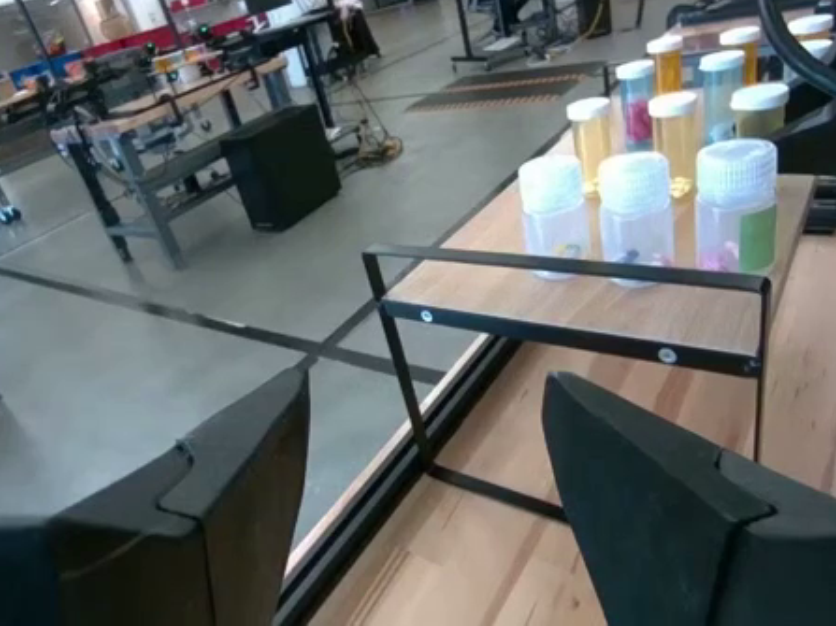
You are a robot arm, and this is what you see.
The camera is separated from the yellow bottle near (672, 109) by 34.9 centimetres.
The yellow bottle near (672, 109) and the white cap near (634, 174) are 9.7 centimetres apart.
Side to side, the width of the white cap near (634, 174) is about 3.1 centimetres.
